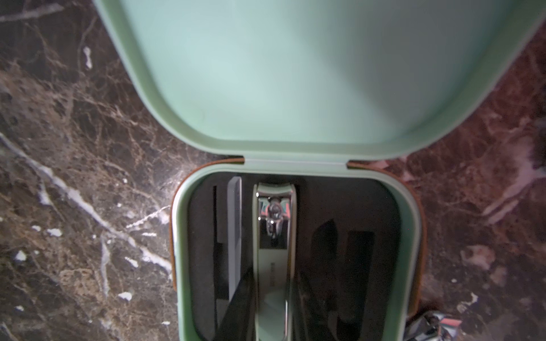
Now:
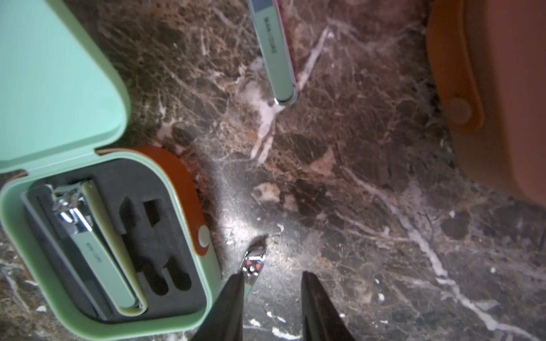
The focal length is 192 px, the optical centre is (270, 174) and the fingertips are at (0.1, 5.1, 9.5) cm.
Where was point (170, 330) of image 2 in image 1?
out of view
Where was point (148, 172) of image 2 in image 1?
[390, 202]
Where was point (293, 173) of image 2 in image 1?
[520, 246]
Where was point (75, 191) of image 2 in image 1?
[286, 198]
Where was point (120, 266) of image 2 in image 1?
[289, 297]
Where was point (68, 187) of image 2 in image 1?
[273, 189]
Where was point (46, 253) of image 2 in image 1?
[191, 251]
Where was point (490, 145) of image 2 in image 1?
out of view
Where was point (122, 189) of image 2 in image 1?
[331, 209]
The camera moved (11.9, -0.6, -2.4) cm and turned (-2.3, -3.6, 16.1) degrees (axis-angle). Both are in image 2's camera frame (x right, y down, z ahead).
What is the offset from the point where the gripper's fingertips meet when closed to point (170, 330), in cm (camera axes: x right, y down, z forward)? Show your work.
Match in image 1: out of view, so can't triangulate
Depth by eye ≈ 12.4 cm
Right of the camera ≈ -6.5 cm
Down from the camera ≈ 9.4 cm
From the fingertips = (right, down, depth) - fingertips = (-6.5, 9.4, 12.4) - (0.1, 5.1, 9.5) = (-6.6, 4.3, 2.9) cm
Between the fingers? no
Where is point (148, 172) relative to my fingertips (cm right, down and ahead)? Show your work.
Match in image 1: (390, 202)
Lens distortion: small
Corrected for the turn = (390, 202) rotated by (2.3, 3.6, -16.1) degrees = (409, 158)
Shift in x = 409 - 148 = 261 px
Pixels from centre = 409 - 270 = 139 px
Depth = (focal length · move right - pixels from centre · move ahead) / shift = (192 · 11.9 - 139 · (-2.4)) / 261 = (2284.8 - (-333.6)) / 261 = 2618.4 / 261 = 10.0 cm
Right of the camera = (x - centre x) · depth / focal length = (148 - 270) · 10.0 / 192 = -6.4 cm
Down from the camera = (y - centre y) · depth / focal length = (172 - 174) · 10.0 / 192 = -0.1 cm
From the fingertips = (right, down, depth) - fingertips = (-6.4, -0.1, 10.0) - (0.1, 5.1, 9.5) = (-6.5, -5.2, 0.5) cm
Between the fingers? no
